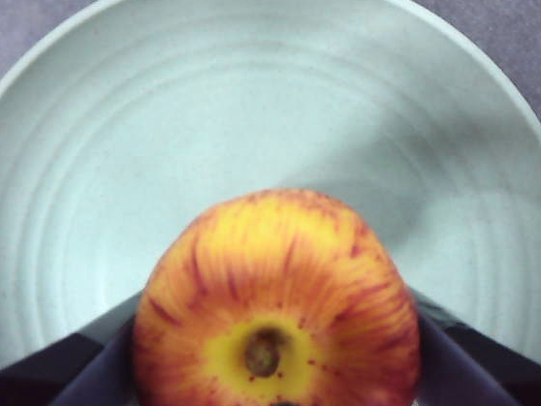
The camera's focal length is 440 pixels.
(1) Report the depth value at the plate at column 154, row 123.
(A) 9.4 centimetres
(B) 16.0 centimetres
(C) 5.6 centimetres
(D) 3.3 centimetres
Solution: (B) 16.0 centimetres
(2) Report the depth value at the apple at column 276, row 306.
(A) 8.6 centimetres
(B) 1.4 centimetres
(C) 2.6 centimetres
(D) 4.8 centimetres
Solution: (A) 8.6 centimetres
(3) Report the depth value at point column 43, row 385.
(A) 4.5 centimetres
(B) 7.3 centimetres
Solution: (B) 7.3 centimetres
